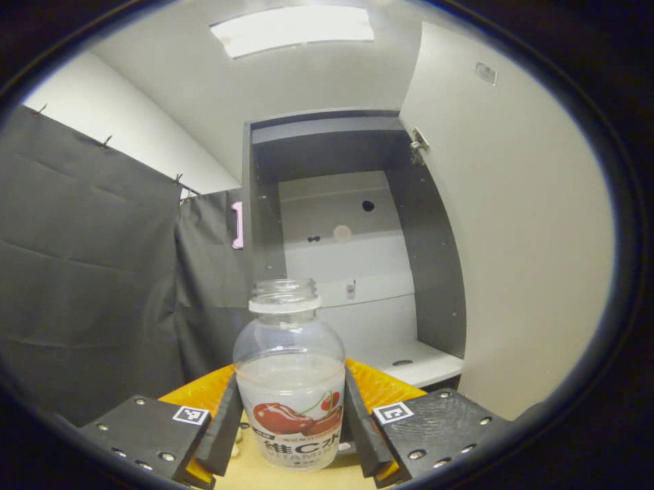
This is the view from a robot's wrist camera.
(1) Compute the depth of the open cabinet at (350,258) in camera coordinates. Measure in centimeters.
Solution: 65.4 cm
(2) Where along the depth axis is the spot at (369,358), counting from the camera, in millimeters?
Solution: 529 mm
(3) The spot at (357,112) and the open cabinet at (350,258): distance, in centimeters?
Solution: 46.3 cm
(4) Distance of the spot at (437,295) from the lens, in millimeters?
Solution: 480 mm
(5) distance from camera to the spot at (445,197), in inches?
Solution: 15.8 in
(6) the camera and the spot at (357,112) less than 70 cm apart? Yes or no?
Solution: yes
